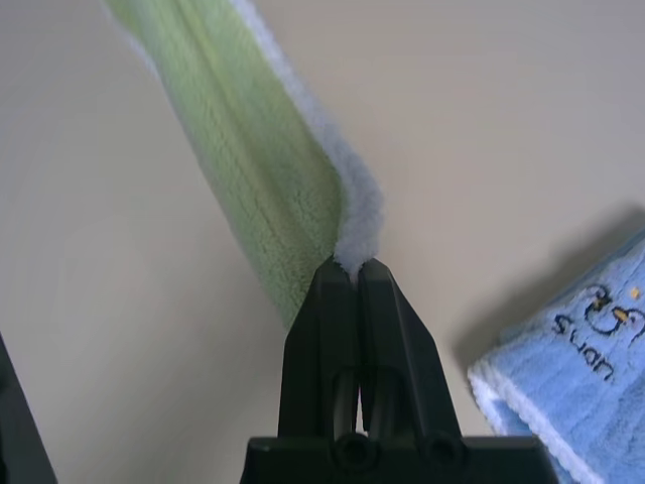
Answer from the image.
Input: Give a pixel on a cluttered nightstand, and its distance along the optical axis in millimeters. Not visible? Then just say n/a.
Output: n/a
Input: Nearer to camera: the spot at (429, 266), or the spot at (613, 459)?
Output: spot at (613, 459)
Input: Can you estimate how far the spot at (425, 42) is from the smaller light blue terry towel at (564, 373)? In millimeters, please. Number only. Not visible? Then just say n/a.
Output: 224
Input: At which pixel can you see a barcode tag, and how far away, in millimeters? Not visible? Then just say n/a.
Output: n/a
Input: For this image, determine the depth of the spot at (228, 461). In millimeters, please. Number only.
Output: 246
